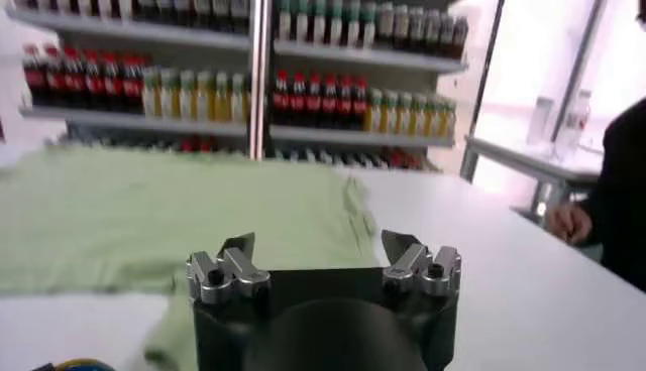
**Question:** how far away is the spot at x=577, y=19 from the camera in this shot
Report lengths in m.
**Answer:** 2.11 m

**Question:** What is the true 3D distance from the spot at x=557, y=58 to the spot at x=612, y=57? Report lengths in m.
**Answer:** 0.36 m

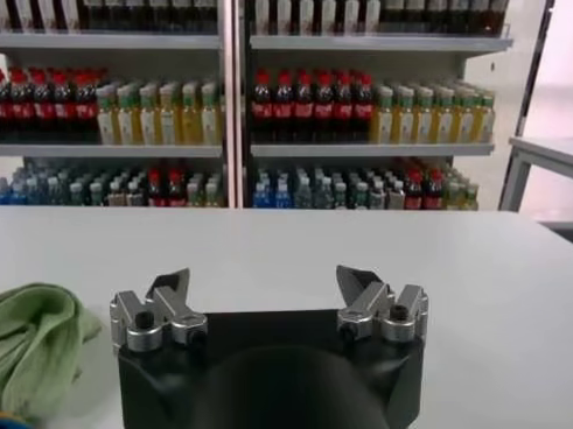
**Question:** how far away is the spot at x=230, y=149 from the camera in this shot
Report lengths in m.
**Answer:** 1.28 m

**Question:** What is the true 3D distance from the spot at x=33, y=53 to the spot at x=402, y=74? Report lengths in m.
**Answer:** 1.50 m

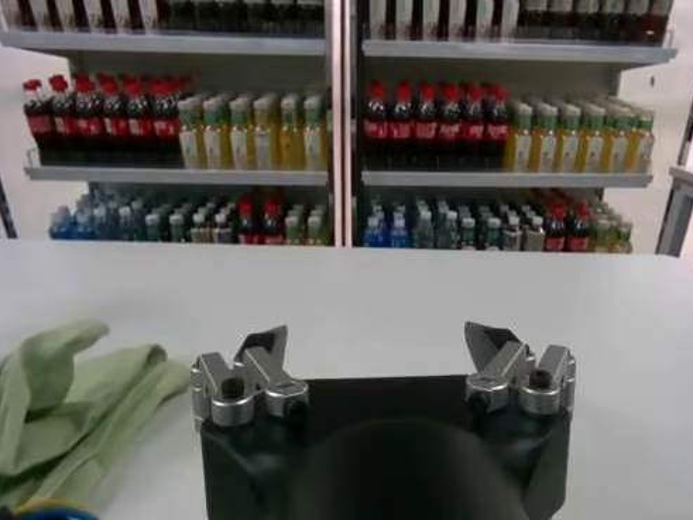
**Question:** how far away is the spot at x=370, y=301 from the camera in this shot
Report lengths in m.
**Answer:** 0.49 m

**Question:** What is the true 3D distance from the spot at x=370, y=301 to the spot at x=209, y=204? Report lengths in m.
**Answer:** 1.23 m

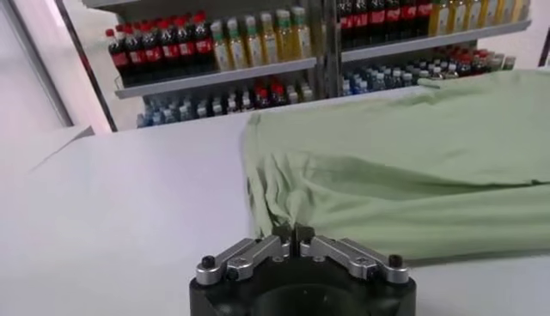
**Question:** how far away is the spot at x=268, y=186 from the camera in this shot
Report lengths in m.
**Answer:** 0.29 m

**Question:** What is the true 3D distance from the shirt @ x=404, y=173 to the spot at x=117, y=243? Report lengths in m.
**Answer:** 0.28 m

